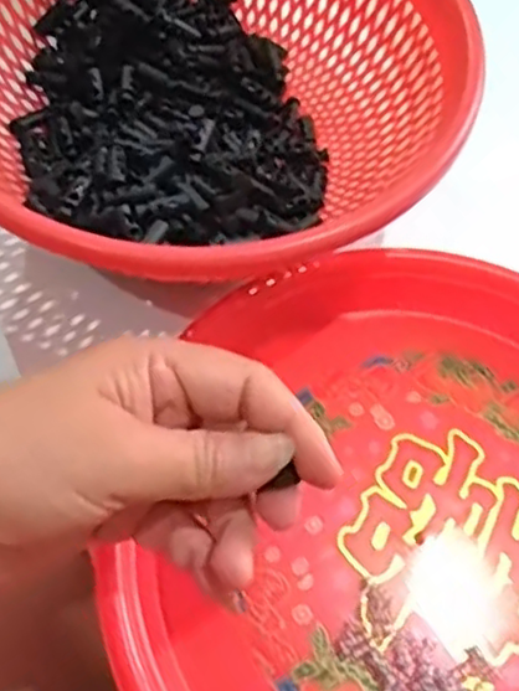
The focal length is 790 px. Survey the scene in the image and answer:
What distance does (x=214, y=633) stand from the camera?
12.67 inches

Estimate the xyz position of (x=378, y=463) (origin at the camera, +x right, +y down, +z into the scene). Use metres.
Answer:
(0.052, 0.051, 0.357)

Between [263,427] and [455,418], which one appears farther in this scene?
[455,418]

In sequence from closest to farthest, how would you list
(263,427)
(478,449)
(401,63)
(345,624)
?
(263,427), (345,624), (478,449), (401,63)

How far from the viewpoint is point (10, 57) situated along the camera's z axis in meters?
0.407

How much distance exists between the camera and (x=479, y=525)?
34.9 centimetres

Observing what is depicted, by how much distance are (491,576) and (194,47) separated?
0.297 metres

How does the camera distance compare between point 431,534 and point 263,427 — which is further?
point 431,534

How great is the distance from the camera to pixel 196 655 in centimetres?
31.6

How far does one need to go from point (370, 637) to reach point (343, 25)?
313mm

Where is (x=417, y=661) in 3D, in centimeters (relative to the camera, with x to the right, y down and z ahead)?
(6.0, 11.9, 31.8)

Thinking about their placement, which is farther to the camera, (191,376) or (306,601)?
(306,601)

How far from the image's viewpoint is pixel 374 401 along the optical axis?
37.2cm

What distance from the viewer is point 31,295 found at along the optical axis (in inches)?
15.21

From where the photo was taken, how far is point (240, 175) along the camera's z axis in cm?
36.2

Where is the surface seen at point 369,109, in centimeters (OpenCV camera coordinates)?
(6.0, -12.8, 42.1)

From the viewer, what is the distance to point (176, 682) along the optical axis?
30.5 cm

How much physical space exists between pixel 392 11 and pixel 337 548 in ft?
0.896

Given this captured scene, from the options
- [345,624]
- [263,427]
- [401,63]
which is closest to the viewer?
[263,427]

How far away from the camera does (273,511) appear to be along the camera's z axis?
25.1cm

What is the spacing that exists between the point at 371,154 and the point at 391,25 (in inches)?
2.76

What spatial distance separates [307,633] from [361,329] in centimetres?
13.7

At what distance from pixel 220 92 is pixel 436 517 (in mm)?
242
